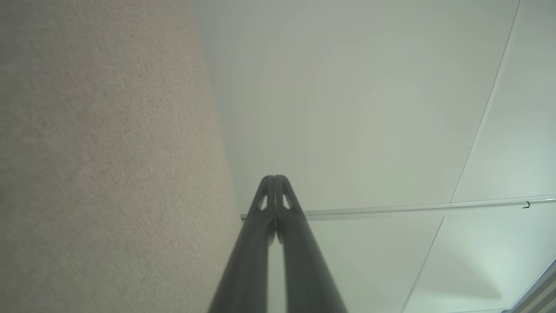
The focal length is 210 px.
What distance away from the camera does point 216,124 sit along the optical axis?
0.432 metres

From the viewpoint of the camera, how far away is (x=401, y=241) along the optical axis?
3.175 feet

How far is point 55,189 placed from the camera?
12.2cm

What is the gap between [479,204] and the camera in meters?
0.861

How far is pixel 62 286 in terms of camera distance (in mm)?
125

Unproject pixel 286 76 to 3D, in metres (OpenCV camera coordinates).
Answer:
(0.025, -0.292, 0.686)

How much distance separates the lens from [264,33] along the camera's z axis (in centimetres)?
62.8

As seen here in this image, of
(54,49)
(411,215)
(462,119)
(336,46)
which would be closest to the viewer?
(54,49)

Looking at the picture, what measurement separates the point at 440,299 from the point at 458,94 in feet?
3.620

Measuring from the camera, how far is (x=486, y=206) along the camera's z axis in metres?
0.869

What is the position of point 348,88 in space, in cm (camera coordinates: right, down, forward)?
(23.0, -25.8, 69.9)

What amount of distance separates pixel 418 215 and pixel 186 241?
96.6 cm

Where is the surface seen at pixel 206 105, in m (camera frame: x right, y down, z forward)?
(-0.128, -0.108, 0.376)

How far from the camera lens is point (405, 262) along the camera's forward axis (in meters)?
1.016

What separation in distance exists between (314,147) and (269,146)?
0.172 metres

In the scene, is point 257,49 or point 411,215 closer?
point 257,49

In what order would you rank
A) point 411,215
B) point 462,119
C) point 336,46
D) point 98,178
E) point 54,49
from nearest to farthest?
point 54,49 → point 98,178 → point 336,46 → point 462,119 → point 411,215

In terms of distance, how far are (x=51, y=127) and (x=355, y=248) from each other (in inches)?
44.75

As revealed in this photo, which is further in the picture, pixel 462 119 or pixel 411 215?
pixel 411 215

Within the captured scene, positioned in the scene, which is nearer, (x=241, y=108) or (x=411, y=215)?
(x=241, y=108)

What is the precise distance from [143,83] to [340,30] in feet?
1.991

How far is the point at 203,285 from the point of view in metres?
0.303

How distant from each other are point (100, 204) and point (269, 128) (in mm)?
656
